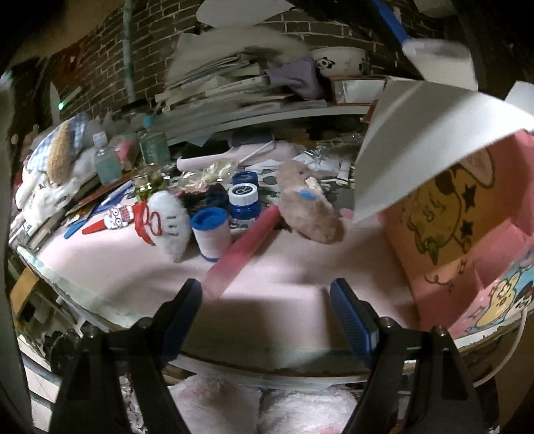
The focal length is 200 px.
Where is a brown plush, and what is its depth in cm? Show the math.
Location: (309, 208)
Edge pixels: (283, 220), (323, 193)
Size in the image = √((323 - 283)² + (220 - 193)²) = 48 px
Actual size ≈ 3.9 cm
Distance = focal length × actual size / size in the image = 200 × 3.9 / 48 = 16.2 cm
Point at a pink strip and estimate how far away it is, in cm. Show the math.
Location: (240, 248)
Edge pixels: (231, 245), (250, 260)
Size in the image = √((250 - 231)² + (260 - 245)²) = 24 px
Actual size ≈ 1.8 cm
Distance = focal length × actual size / size in the image = 200 × 1.8 / 24 = 15.0 cm
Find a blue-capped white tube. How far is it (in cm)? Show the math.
Location: (212, 234)
Edge pixels: (196, 239), (229, 228)
Size in the image = √((229 - 196)² + (239 - 228)²) = 35 px
Actual size ≈ 2.6 cm
Distance = focal length × actual size / size in the image = 200 × 2.6 / 35 = 14.9 cm
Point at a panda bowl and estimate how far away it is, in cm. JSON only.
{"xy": [337, 59], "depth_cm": 25.1}
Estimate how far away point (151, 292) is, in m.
0.136
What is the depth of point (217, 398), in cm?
19.7
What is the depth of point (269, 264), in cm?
15.4
